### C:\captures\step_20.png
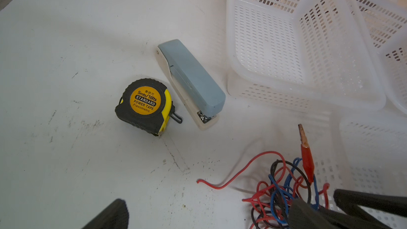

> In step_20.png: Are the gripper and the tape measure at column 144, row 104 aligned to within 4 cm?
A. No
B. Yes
A.
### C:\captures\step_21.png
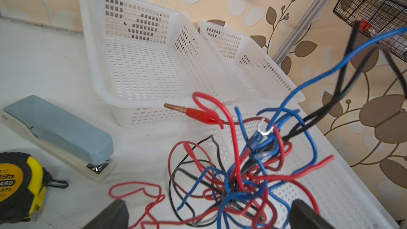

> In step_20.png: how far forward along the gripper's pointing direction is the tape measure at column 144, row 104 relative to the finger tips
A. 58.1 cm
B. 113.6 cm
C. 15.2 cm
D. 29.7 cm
C.
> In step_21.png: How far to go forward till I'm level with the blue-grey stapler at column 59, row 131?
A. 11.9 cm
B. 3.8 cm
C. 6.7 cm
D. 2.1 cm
A.
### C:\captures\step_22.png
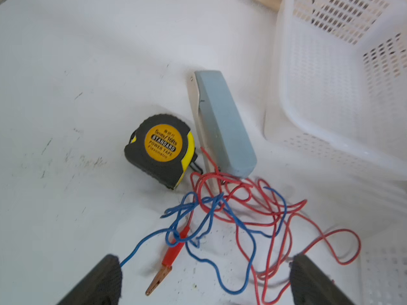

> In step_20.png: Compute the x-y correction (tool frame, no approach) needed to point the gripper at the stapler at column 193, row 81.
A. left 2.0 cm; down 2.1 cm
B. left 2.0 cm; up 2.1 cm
B.
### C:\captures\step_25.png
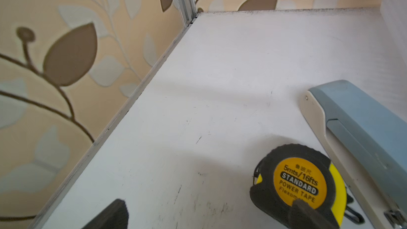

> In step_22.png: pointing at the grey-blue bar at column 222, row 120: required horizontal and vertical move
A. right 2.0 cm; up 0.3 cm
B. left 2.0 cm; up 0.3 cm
A.
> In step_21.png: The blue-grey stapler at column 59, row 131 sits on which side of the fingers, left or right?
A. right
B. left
B.
